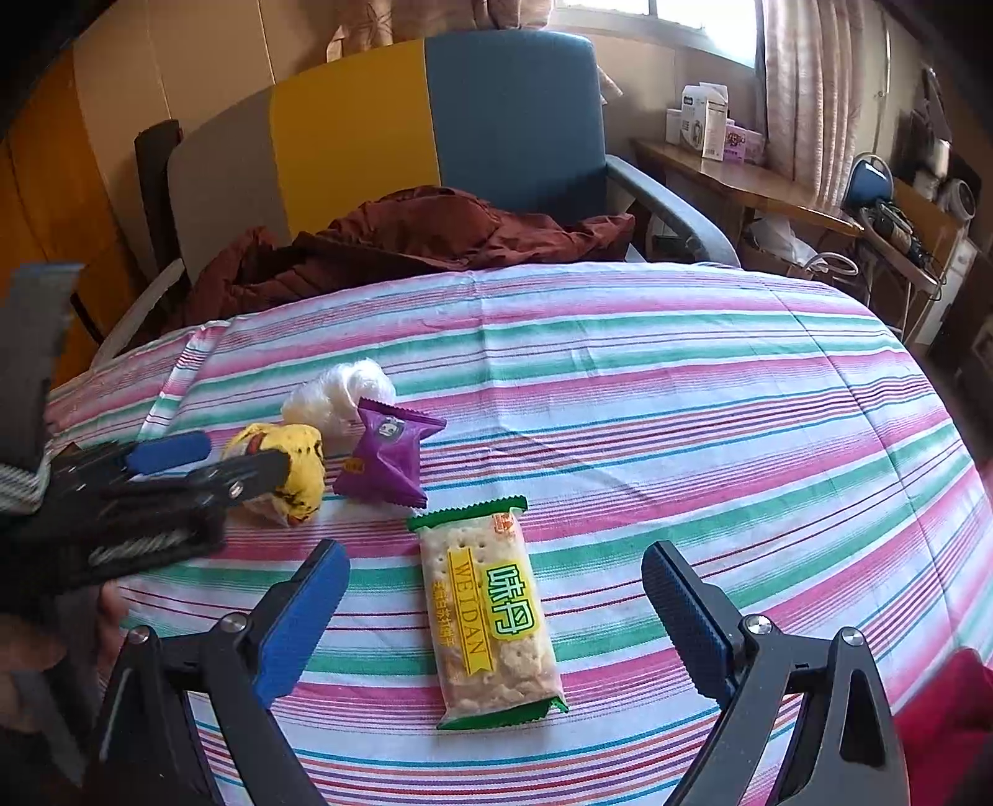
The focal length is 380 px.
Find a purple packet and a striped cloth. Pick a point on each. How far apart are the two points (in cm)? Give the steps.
Purple packet: pixel (388, 462), depth ~ 19.3 cm
Striped cloth: pixel (620, 347), depth ~ 27.4 cm
Difference in the image plane ~ 17.2 cm
Depth difference = 27.4 - 19.3 = 8.1 cm
Distance = sqrt(difference in the image plane**2 + depth difference**2) = sqrt(17.2**2 + 8.1**2) = 19.0 cm
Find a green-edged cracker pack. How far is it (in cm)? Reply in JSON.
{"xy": [490, 620], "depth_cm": 14.8}
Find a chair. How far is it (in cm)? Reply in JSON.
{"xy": [509, 118], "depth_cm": 60.0}
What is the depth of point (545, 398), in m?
0.249
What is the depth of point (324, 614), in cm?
9.1
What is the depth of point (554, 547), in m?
0.187
